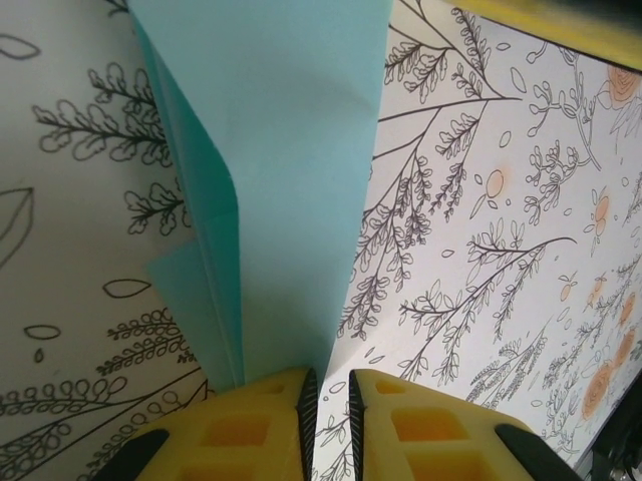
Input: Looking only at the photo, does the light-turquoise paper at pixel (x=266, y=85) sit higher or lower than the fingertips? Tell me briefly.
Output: The light-turquoise paper at pixel (x=266, y=85) is higher in the photo.
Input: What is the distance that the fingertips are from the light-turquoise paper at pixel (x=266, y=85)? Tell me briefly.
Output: Around 68 mm, I'd say.
